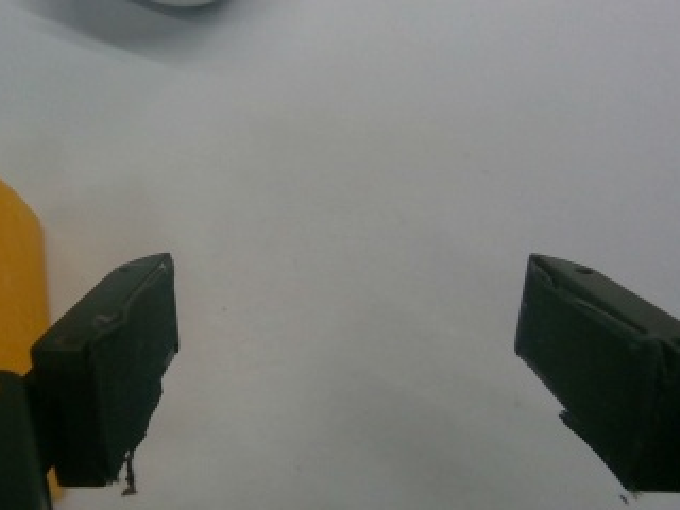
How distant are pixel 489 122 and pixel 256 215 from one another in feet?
0.37

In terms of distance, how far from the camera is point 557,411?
15.2 cm

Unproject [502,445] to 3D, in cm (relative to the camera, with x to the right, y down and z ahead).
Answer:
(5.0, 5.9, 14.7)

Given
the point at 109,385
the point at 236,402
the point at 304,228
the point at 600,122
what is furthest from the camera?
the point at 600,122

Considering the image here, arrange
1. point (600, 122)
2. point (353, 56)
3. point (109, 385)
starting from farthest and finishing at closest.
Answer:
1. point (353, 56)
2. point (600, 122)
3. point (109, 385)

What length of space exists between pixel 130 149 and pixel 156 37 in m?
0.08

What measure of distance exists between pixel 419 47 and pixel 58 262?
19.6 centimetres

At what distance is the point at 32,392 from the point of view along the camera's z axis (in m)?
0.06

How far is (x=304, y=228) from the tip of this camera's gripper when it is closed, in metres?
0.07

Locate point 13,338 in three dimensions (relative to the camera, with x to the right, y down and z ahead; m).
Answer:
(-0.095, 0.025, 0.127)

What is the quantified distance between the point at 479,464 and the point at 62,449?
0.395 ft

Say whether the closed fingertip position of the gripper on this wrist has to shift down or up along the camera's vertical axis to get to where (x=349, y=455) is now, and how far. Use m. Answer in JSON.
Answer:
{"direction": "down", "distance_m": 0.056}

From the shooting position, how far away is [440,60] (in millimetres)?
232

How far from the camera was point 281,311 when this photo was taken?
166 millimetres

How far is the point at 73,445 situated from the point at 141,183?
148 mm

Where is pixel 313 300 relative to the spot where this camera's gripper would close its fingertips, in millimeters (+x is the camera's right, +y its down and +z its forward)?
(-11, 10, 55)

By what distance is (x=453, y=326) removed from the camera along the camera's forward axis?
0.17m

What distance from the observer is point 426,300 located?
0.17 m

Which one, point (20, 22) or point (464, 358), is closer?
point (464, 358)

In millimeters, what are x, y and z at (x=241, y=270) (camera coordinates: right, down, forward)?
(-38, 6, 173)

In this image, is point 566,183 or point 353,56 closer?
point 566,183

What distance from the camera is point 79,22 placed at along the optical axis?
241mm

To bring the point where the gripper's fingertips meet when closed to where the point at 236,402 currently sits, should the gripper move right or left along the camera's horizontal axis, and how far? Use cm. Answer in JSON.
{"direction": "left", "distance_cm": 3.5}

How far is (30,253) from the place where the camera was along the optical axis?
6.22 inches

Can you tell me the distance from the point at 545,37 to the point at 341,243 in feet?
0.53

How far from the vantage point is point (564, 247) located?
0.594 ft

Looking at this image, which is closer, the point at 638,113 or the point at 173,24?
the point at 638,113
